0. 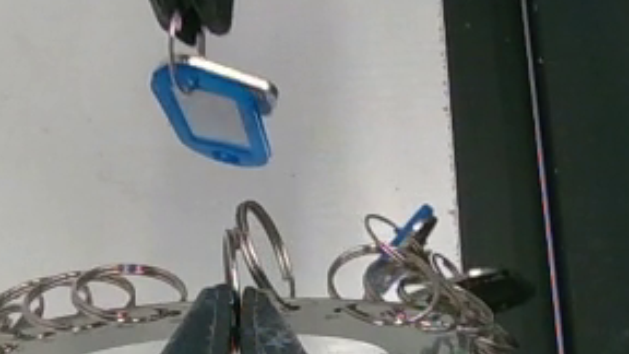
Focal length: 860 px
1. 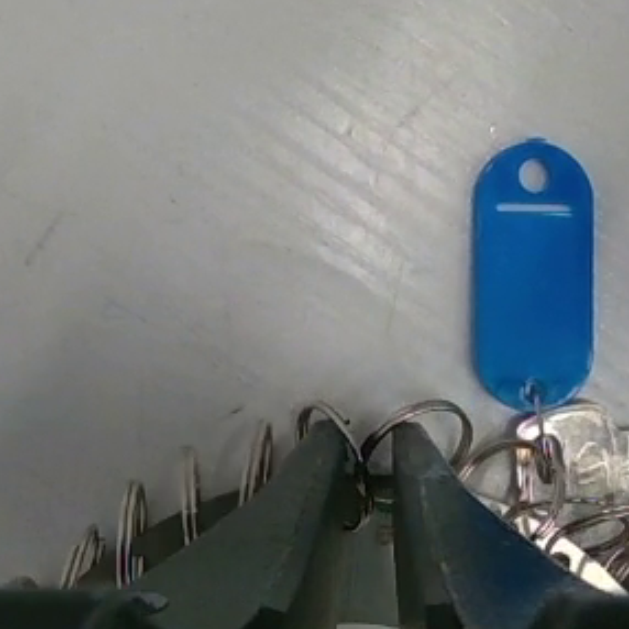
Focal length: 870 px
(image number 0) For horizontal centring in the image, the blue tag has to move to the right.
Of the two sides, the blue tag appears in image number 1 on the right.
